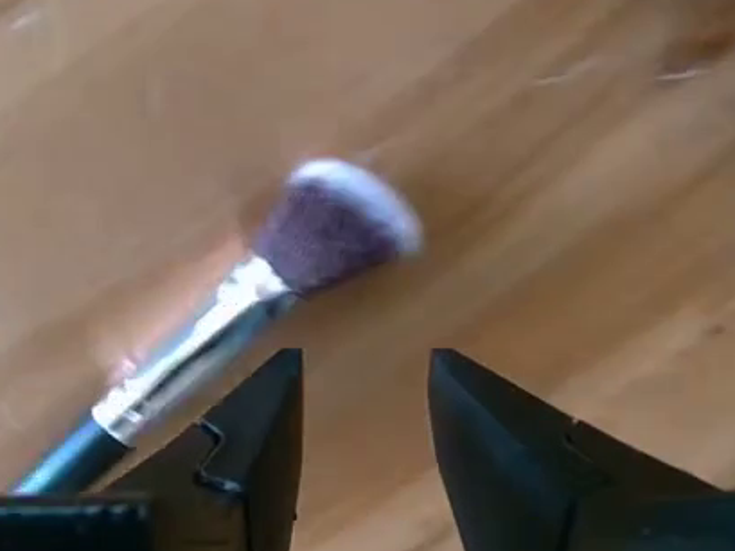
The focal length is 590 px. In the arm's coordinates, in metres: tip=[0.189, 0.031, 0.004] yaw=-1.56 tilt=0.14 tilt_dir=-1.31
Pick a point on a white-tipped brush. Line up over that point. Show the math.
White-tipped brush: pixel (342, 225)
Where the gripper would land: (349, 317)
Offset right in the picture ≈ -0.004 m
Offset up in the picture ≈ 0.024 m
Picture right, in the arm's axes = (cos(yaw), sin(yaw)) = (cos(-1.56), sin(-1.56)) = (0.011, -1.000)
Picture up, in the arm's axes = (-sin(yaw), cos(yaw)) = (1.000, 0.011)
Move = offset right · picture right + offset up · picture up = -0.004 · (0.011, -1.000) + 0.024 · (1.000, 0.011) = (0.024, 0.004) m
Goal = tip + move = (0.189, 0.031) + (0.024, 0.004) = (0.213, 0.035) m
Length of the move = √(0.024² + 0.004²) = 0.024 m
Already lined up (within 0.02 m)? 0.024 ≥ 0.02, so no
